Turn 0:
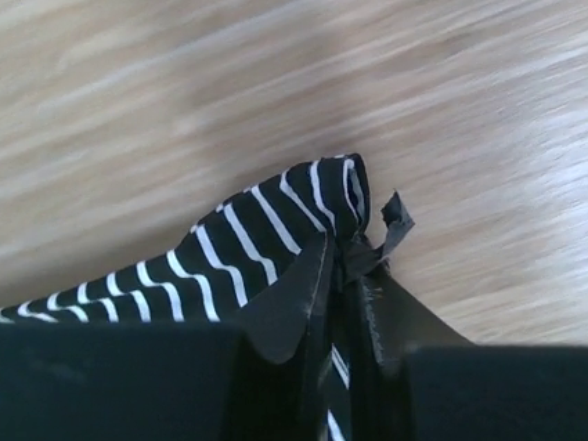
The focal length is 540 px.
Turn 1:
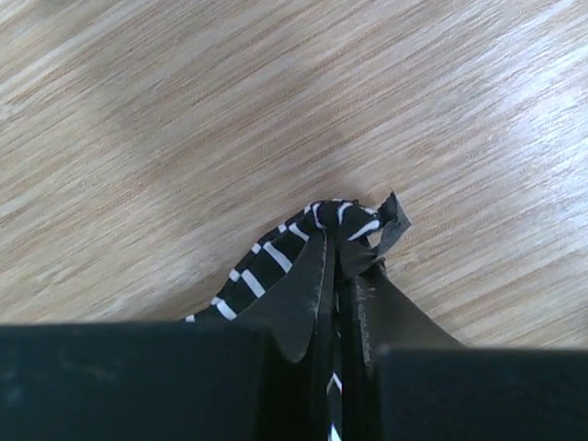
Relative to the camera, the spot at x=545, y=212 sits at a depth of 142 millimeters.
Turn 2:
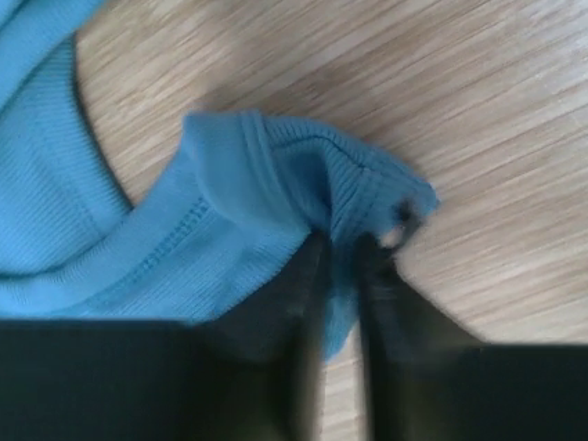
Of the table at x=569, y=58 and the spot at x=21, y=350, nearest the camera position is the spot at x=21, y=350.
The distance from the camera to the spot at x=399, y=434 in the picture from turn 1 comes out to 31 millimeters.
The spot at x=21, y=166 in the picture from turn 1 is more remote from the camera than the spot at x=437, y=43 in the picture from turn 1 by 27 millimeters.
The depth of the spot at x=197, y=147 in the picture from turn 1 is 150 millimeters.
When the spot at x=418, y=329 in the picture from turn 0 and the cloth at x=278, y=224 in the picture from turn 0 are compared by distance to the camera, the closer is the spot at x=418, y=329 in the picture from turn 0.
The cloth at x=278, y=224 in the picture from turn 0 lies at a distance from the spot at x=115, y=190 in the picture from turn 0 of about 52 millimeters.
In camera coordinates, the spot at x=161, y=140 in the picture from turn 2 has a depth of 166 millimeters.
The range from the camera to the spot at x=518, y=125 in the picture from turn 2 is 133 millimeters.
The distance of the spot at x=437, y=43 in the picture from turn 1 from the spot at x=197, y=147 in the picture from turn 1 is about 70 millimeters.
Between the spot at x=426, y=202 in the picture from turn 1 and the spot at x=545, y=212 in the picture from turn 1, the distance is 33 millimeters.
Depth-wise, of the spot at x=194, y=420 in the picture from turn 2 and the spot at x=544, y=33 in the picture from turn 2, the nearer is the spot at x=194, y=420 in the picture from turn 2.
